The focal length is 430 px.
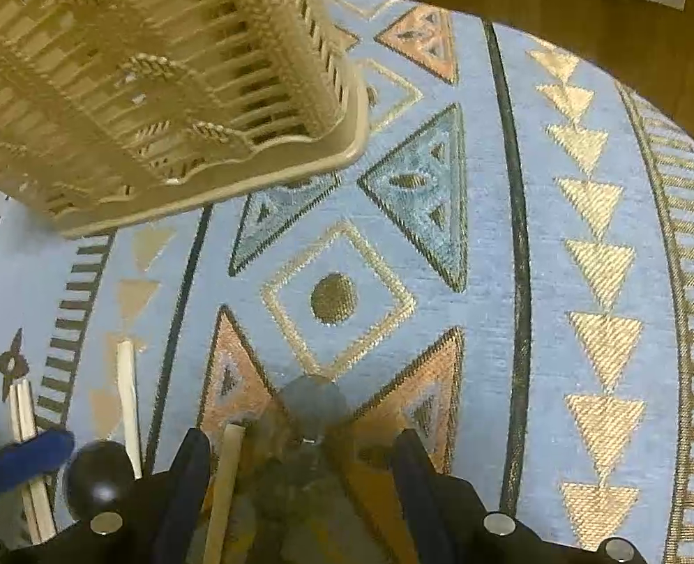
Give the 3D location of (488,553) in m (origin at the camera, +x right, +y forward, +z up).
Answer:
(0.028, 0.065, -0.049)

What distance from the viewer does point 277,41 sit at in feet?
0.388

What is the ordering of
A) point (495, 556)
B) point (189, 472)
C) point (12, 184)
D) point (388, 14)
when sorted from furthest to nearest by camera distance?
point (388, 14) → point (12, 184) → point (189, 472) → point (495, 556)

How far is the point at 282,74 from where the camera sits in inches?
5.17

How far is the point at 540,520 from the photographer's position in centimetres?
10.5

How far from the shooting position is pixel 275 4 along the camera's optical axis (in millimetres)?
106

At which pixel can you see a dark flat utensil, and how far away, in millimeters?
[263,554], 120 millimeters

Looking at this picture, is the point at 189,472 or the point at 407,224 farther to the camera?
the point at 407,224

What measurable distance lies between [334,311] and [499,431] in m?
0.069

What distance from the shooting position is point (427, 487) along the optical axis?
3.40 inches

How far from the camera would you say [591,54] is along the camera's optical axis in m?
0.244

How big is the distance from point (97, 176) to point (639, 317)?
220 mm

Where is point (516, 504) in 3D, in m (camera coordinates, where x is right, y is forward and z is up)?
(0.053, 0.109, -0.064)

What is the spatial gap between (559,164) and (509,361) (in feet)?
0.265

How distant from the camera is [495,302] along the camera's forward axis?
0.446ft

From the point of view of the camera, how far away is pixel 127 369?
0.164m

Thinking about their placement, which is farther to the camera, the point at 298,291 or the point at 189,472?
the point at 298,291

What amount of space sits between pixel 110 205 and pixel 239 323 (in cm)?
9.8
